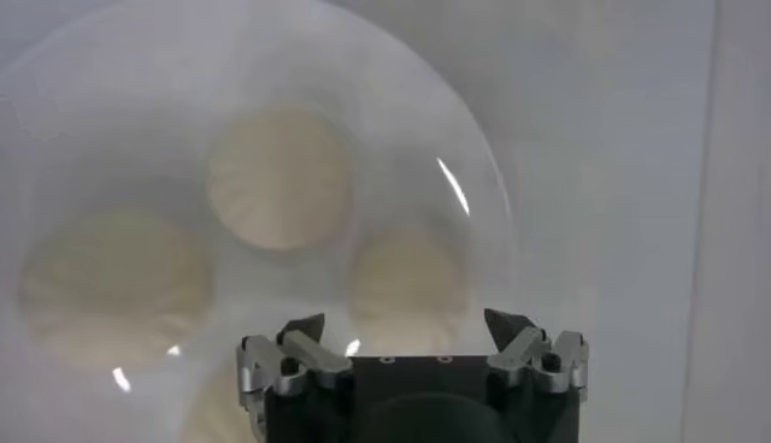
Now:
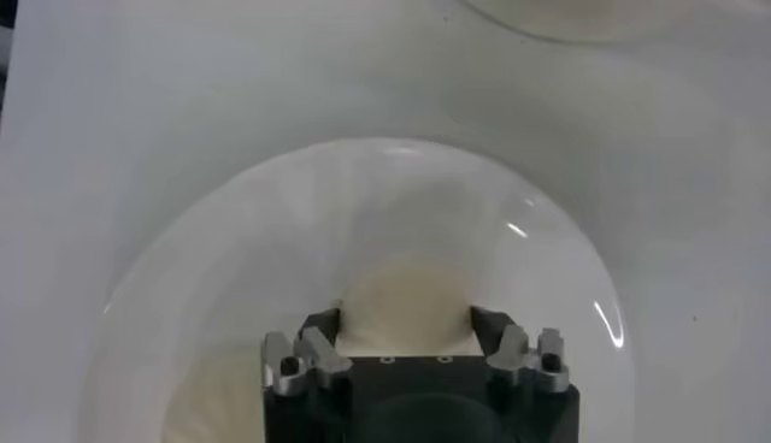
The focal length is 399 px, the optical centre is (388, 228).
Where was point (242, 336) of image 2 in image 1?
[109, 202]
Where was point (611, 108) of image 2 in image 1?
out of view
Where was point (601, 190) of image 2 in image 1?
[467, 55]
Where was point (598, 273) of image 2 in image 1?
[466, 120]
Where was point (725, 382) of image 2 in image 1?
[598, 232]
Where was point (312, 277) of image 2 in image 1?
[181, 137]
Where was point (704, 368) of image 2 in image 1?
[579, 221]
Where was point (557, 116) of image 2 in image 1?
out of view
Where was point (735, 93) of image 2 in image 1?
out of view
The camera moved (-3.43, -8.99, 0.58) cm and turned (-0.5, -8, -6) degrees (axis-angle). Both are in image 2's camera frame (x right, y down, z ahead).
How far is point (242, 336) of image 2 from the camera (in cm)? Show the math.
Same point in image 1: (109, 202)
Lens distortion: small
Corrected for the turn = (109, 202) rotated by (0.5, 8, 6) degrees = (189, 177)
Disparity in y = 177 - 336 = -159 px
Pixels from centre = 177 - 228 = -51 px
Depth = (focal length · move down - pixels from centre · move ahead) / disparity = (399 · (-8.99) - (-51) · 0.58) / (-159) = (-3587.01 - (-29.58)) / (-159) = -3557.43 / (-159) = 22.4 cm
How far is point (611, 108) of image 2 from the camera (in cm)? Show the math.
Same point in image 1: out of view, so can't triangulate
Depth by eye ≈ 25.4 cm
